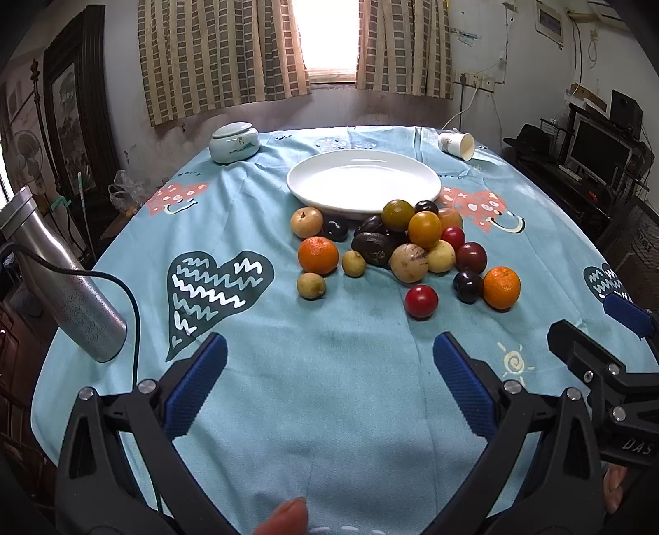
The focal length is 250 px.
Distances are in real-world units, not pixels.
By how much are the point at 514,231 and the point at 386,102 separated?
40.39 inches

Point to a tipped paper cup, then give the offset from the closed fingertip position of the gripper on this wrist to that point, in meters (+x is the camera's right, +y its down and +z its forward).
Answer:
(456, 145), offset (0.309, -0.314, 0.382)

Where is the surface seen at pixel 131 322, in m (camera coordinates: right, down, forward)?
(-0.240, 0.075, 0.230)

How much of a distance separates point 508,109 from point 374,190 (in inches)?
51.64

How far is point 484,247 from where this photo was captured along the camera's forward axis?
300 millimetres

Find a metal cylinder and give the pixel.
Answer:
(60,279)

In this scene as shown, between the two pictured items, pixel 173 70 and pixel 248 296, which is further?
pixel 173 70

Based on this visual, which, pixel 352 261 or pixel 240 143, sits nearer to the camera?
pixel 352 261

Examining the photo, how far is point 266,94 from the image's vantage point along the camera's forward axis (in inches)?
35.26

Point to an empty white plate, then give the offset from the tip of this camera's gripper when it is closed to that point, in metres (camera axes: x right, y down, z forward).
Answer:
(365, 183), offset (0.063, -0.170, 0.296)

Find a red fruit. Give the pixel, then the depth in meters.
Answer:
[421, 301], 0.219 meters

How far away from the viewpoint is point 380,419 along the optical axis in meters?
0.161

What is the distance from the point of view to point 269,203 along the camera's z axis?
1.307ft

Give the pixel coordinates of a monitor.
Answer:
(597, 148)

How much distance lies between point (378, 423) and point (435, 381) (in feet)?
0.195

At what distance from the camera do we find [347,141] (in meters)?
0.613

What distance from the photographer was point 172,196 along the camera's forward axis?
1.466ft

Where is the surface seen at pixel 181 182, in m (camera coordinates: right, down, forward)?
(-0.344, -0.183, 0.500)

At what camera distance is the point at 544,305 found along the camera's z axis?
0.216 m

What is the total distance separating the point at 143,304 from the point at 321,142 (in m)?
0.555

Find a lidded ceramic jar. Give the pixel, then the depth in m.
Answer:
[234,143], 0.537 m

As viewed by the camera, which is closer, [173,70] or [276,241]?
[276,241]

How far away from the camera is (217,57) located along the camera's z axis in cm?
77.7
